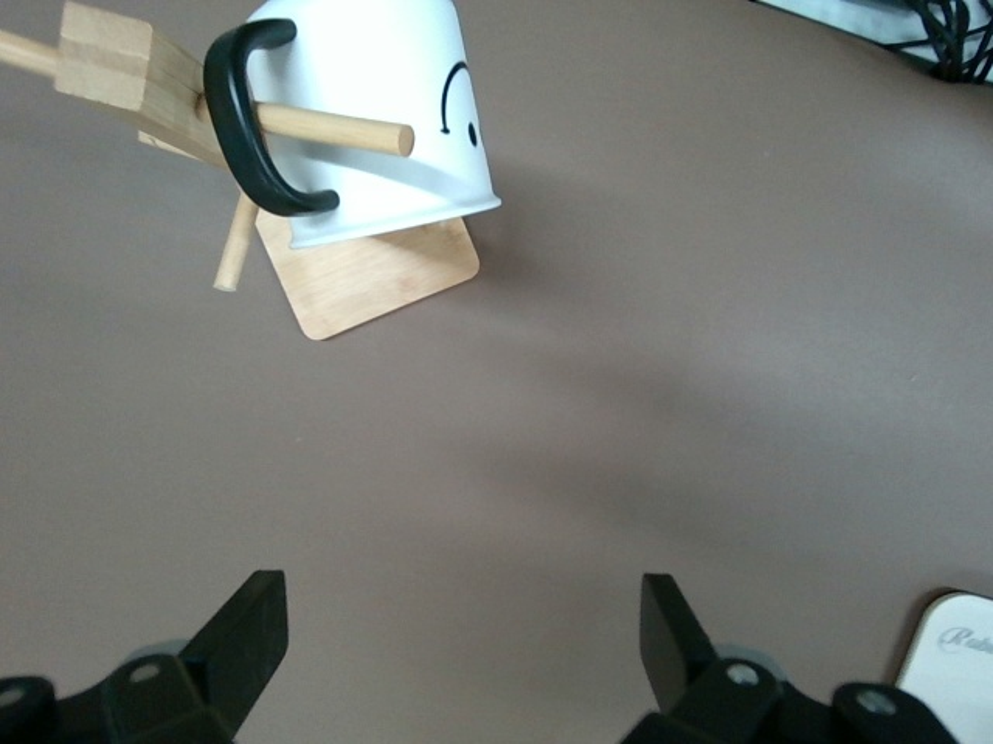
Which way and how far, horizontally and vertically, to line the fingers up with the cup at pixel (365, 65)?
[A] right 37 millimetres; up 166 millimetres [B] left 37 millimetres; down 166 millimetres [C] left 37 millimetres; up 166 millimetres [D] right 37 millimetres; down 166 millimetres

[C]

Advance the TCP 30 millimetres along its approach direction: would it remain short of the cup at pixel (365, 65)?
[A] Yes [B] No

[A]

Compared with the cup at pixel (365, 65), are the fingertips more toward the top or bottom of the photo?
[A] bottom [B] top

[A]

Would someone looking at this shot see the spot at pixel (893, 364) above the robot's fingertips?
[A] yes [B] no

[A]

